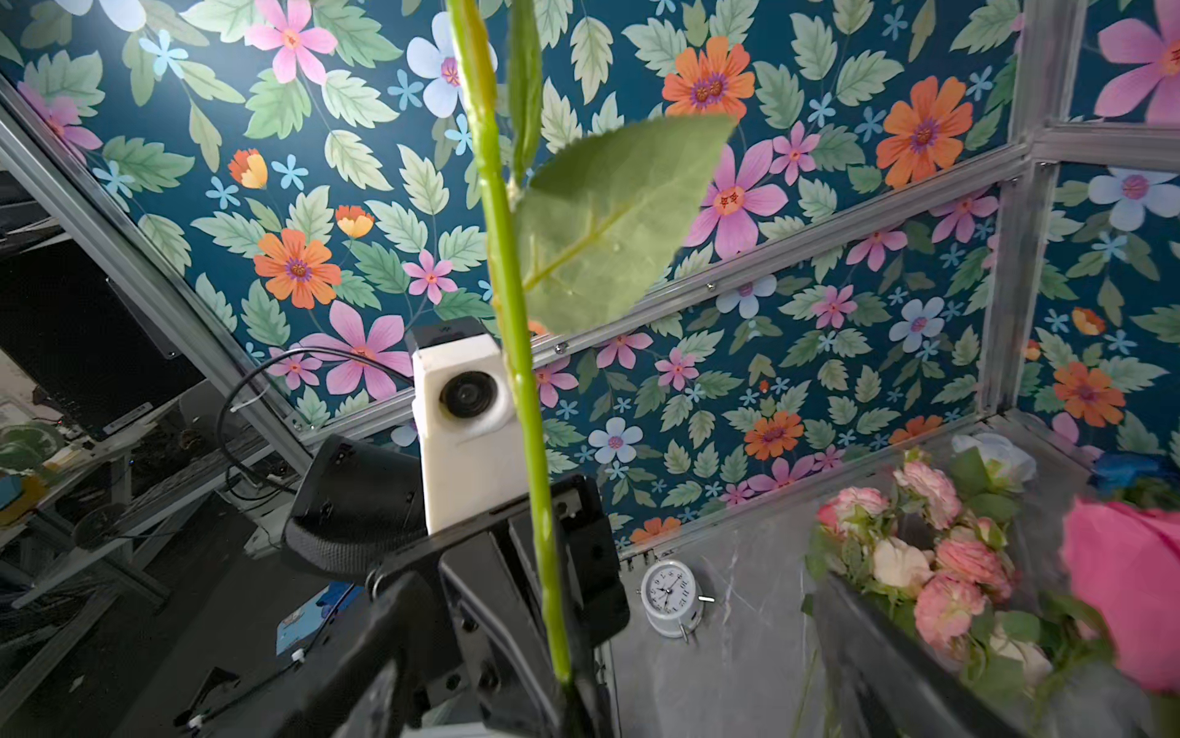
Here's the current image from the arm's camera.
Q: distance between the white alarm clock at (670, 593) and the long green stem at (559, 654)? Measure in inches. Close to 21.2 inches.
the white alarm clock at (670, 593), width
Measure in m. About 0.081 metres, judging by the image.
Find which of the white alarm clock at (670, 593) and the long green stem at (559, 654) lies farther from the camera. Farther: the white alarm clock
